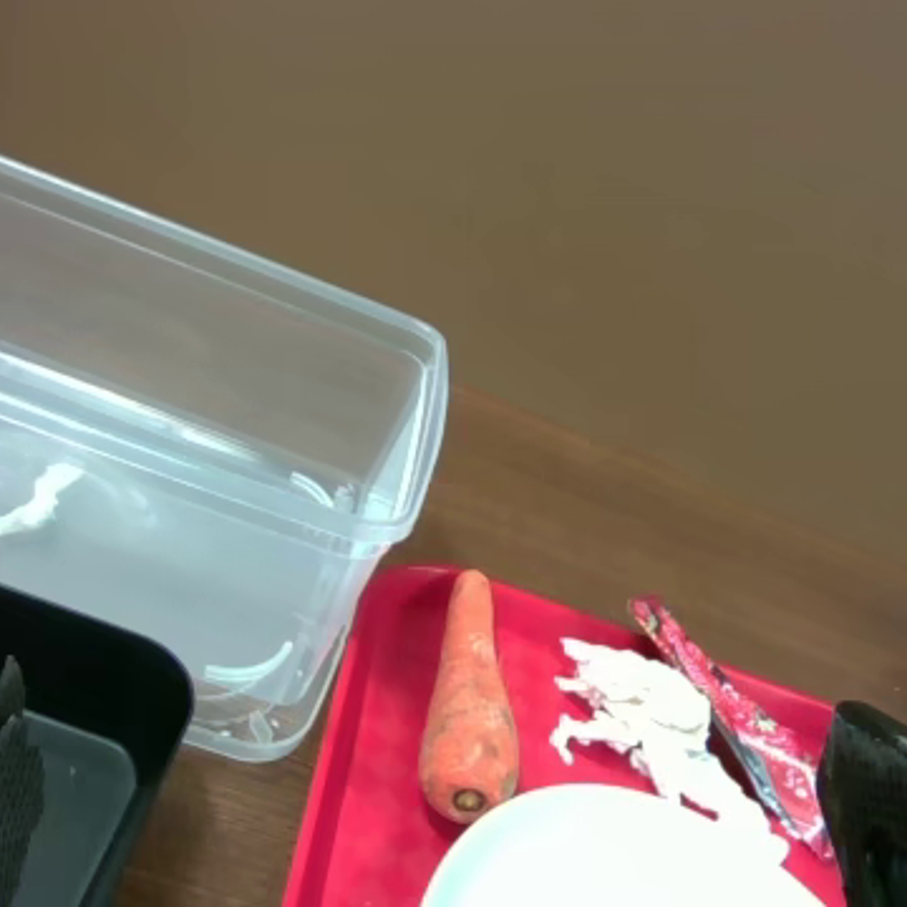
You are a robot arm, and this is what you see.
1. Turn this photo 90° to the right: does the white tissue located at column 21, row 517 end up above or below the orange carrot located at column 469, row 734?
above
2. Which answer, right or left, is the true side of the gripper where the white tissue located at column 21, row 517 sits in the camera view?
left
